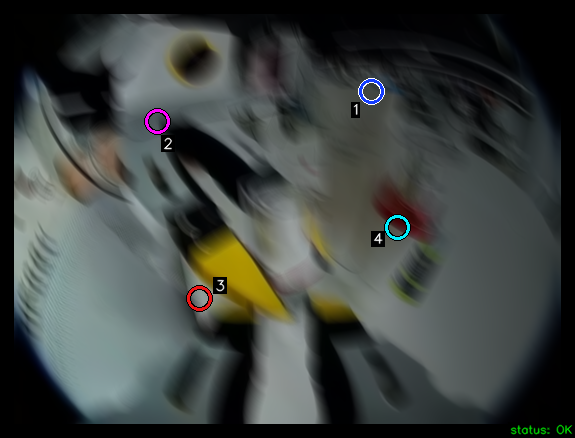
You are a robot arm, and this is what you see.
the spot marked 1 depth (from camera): 72 millimeters
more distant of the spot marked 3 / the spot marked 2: the spot marked 3
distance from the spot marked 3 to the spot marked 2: 198 millimeters
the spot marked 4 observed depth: 87 millimeters
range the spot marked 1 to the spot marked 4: 78 millimeters
